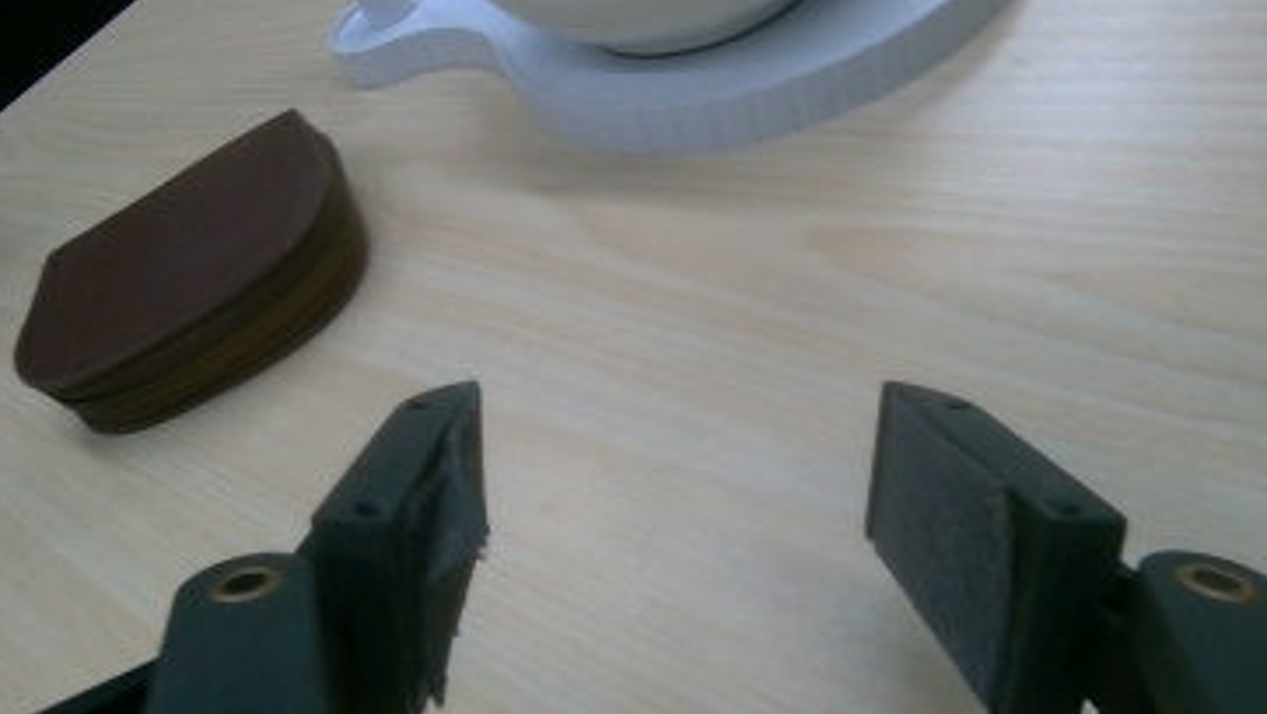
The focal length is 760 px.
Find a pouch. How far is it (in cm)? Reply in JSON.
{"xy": [190, 271], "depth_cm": 21.2}
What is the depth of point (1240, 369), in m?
0.127
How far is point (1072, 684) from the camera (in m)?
0.072
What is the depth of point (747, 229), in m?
0.186
